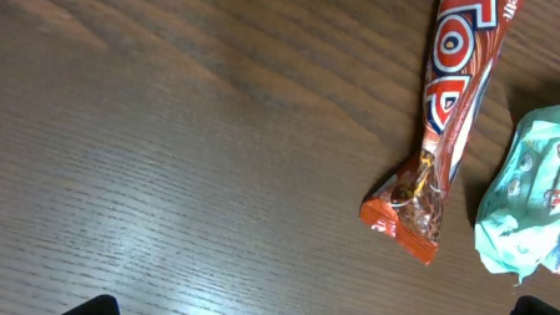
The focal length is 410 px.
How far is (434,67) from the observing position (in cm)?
21.9

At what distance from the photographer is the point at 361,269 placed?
10.28 inches

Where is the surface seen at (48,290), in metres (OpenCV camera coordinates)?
(-0.135, 0.078, 0.244)

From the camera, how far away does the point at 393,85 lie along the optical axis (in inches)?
9.59

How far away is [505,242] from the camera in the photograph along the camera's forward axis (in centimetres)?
22.8

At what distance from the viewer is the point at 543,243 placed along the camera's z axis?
224 millimetres

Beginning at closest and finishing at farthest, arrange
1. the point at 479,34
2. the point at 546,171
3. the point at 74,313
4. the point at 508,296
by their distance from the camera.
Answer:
the point at 74,313 < the point at 479,34 < the point at 546,171 < the point at 508,296

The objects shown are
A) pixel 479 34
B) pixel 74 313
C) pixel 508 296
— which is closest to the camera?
pixel 74 313

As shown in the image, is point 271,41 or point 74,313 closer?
point 74,313

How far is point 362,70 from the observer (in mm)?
241

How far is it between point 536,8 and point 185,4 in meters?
0.213

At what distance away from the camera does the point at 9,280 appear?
0.790 ft

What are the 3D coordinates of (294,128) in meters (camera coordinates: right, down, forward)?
(0.009, -0.017, 0.242)

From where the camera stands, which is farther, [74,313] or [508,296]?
[508,296]

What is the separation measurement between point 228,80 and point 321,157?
0.231 ft

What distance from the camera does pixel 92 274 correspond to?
245 millimetres

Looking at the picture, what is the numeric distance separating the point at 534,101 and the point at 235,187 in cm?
20.2

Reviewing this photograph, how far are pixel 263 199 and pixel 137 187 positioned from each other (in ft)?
0.238

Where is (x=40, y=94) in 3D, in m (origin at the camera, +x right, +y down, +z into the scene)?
(-0.127, -0.033, 0.227)

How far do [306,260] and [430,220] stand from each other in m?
0.082

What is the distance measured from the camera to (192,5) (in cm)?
22.7

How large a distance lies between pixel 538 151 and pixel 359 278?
138mm

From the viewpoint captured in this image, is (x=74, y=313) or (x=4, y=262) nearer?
(x=74, y=313)
